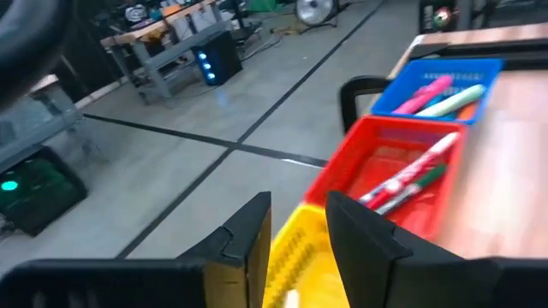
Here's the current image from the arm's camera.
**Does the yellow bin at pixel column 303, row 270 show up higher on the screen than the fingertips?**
No.

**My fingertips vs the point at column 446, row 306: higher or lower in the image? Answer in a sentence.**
The fingertips are higher in the image.

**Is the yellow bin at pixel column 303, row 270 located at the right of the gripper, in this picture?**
yes

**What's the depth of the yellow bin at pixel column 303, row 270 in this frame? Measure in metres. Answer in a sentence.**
The distance between the lens and the yellow bin at pixel column 303, row 270 is 0.261 m.

